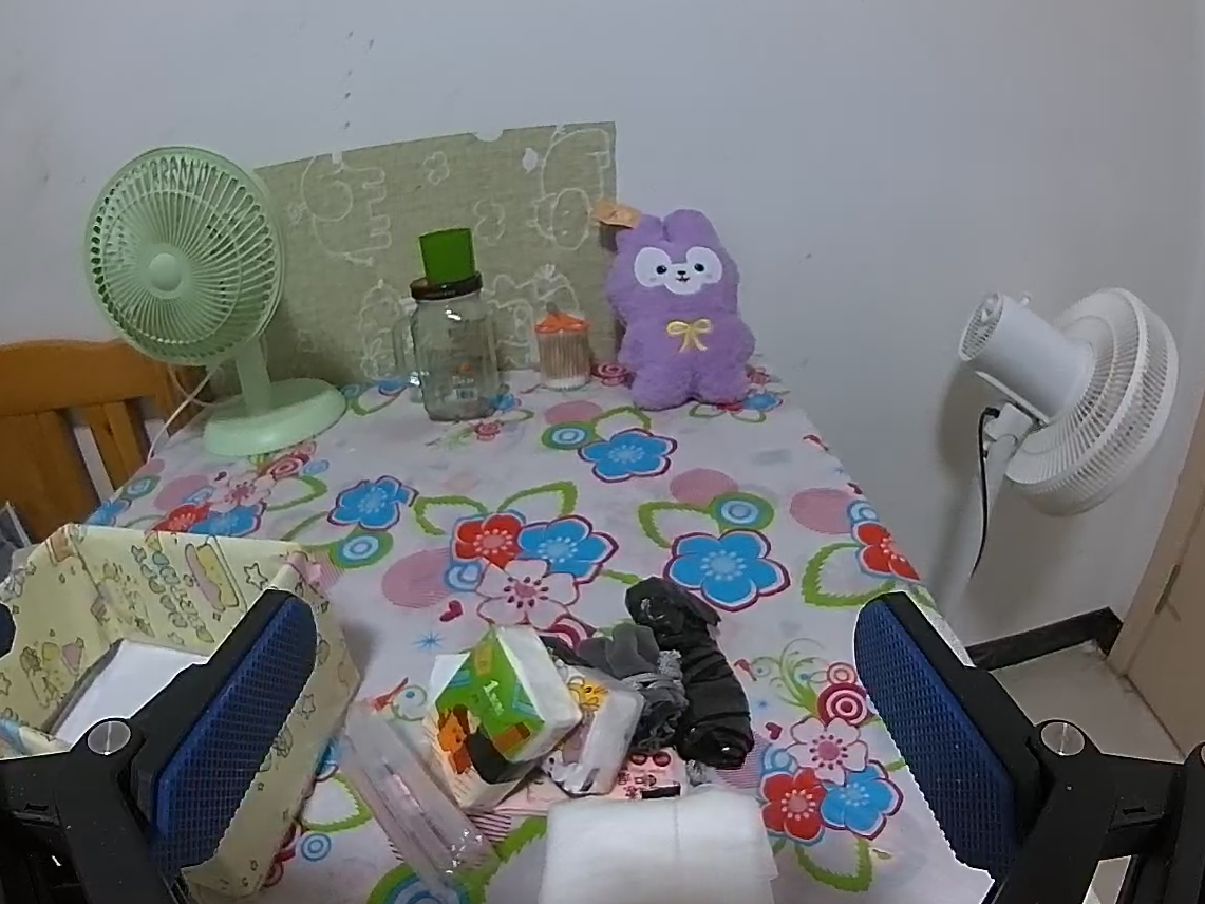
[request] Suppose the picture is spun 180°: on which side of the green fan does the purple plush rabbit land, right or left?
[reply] left
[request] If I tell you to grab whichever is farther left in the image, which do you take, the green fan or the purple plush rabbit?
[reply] the green fan
